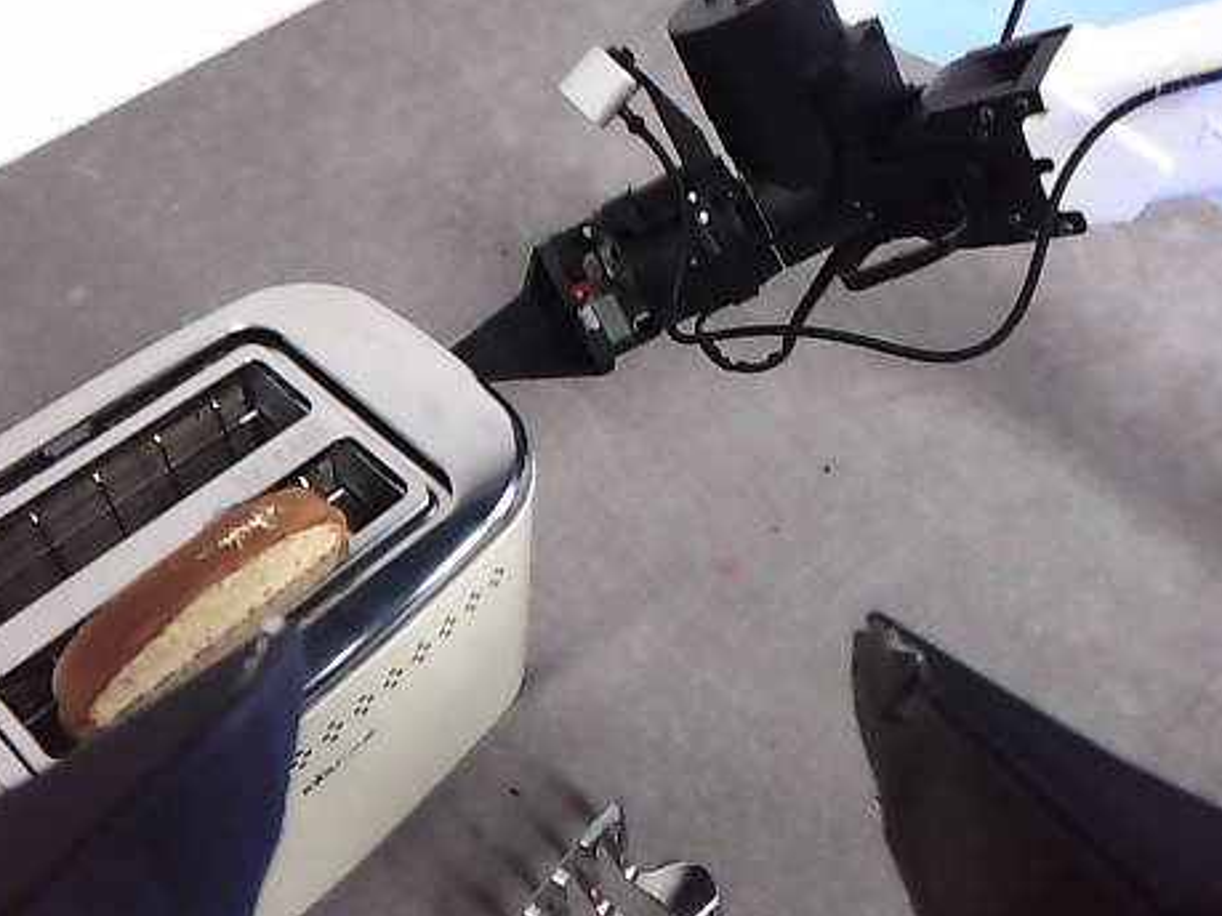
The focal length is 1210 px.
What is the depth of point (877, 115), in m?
0.49
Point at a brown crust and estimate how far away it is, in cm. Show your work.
Position in the image: (275, 517)
Edge pixels: (56, 699), (319, 495)
Apparent span = sqrt((319 - 56)**2 + (699 - 495)**2) = 333 px
Real span ~ 9.6 cm
Distance = focal length * real span / apparent span = 1210 * 9.6 / 333 = 34.9 cm
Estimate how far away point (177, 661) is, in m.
0.36
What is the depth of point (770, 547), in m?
0.63
